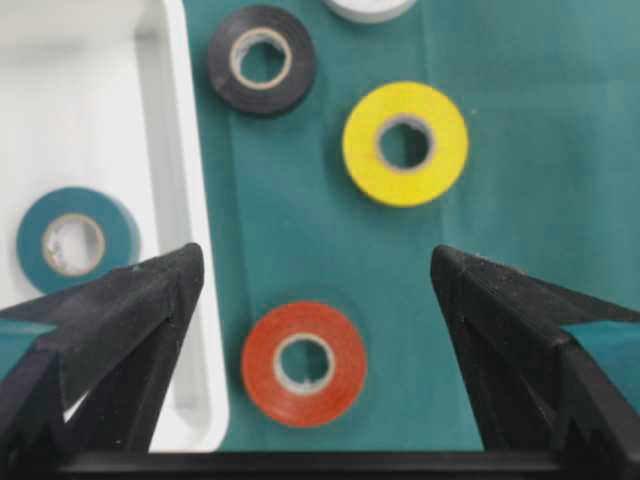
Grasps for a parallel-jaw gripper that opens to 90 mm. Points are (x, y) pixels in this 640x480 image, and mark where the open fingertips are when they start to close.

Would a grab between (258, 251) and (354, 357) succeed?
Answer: No

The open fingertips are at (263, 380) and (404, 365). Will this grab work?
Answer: No

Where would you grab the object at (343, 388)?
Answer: [[297, 289], [303, 430]]

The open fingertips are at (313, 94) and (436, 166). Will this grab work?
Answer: No

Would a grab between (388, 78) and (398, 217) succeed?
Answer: Yes

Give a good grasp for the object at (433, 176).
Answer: [[339, 113], [465, 182]]

